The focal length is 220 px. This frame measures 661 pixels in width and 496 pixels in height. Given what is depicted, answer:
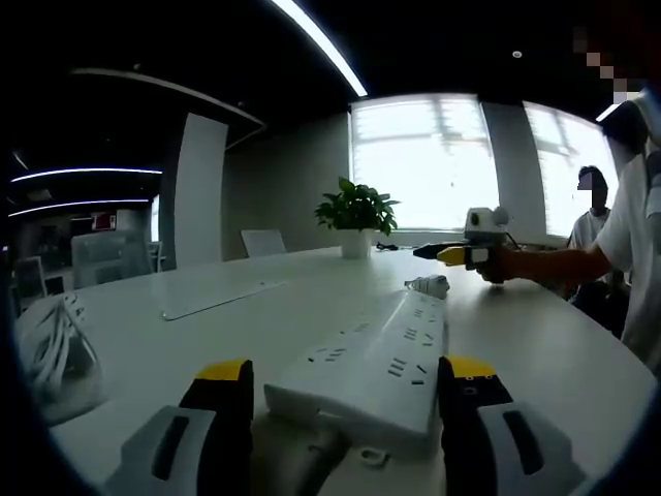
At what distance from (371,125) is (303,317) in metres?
2.79

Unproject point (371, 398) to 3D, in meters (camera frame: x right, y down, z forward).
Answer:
(0.014, 0.063, 0.083)

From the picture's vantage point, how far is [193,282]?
0.46m

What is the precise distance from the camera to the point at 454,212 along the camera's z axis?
84.14 inches

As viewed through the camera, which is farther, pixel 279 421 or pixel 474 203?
pixel 474 203

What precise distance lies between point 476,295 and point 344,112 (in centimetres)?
296.7

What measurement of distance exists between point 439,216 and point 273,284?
2233 mm

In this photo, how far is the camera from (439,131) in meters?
2.05

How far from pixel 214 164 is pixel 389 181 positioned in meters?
2.30

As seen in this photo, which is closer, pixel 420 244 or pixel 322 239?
pixel 420 244

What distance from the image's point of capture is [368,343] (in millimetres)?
134

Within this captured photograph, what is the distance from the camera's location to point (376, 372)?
103mm

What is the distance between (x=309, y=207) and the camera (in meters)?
2.81

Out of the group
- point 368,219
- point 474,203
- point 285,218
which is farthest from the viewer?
point 285,218

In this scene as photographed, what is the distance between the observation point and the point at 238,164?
3.27 meters

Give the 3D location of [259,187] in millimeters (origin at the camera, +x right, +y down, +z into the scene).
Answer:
(-1261, -1126, 3110)

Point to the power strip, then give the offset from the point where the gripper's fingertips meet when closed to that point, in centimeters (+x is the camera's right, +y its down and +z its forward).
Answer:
(378, 361), offset (2.4, 0.7, -1.1)

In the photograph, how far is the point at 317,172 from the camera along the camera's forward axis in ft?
8.91
